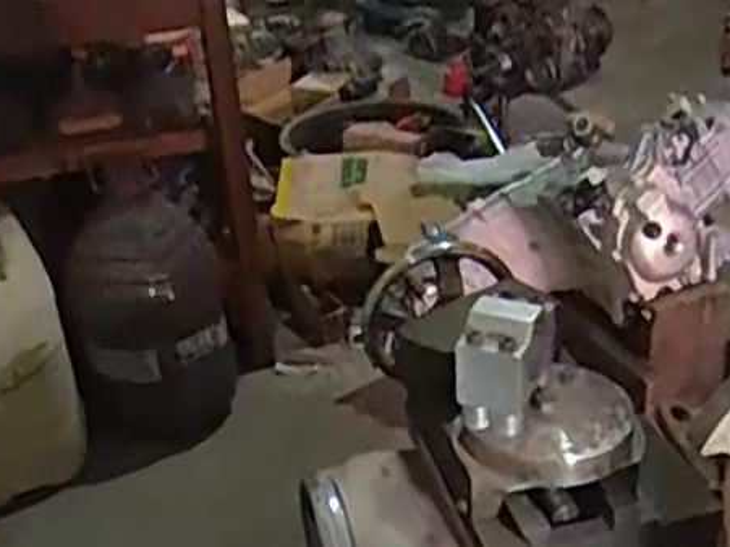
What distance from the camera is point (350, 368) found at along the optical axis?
6.598ft

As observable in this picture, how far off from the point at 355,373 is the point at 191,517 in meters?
0.458

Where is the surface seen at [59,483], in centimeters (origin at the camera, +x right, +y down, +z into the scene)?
(-52.5, 36.0, 177.3)

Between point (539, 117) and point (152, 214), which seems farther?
point (539, 117)

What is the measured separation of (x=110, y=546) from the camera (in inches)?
63.71

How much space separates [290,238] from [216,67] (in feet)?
1.515

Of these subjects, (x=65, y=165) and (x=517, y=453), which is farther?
(x=65, y=165)

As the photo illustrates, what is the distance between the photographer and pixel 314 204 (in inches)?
85.57

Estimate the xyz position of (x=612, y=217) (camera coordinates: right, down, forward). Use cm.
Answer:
(42.0, -9.5, 172.9)

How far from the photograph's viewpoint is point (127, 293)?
180.9 centimetres

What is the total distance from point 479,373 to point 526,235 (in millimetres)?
1275

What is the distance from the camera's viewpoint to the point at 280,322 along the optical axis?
2038 millimetres

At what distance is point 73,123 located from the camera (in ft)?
5.617

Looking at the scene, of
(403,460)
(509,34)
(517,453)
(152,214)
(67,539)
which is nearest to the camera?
(517,453)

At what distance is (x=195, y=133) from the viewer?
1851 millimetres

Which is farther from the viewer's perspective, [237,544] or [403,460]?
[237,544]

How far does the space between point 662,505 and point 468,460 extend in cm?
18.2

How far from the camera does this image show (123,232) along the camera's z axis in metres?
1.831

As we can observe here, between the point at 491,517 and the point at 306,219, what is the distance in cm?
154.7

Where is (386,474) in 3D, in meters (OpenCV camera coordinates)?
(0.014, 0.137, 0.697)

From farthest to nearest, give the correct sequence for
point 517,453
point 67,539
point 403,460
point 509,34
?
point 509,34 > point 67,539 > point 403,460 > point 517,453

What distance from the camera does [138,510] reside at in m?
1.661

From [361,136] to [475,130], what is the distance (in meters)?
0.291
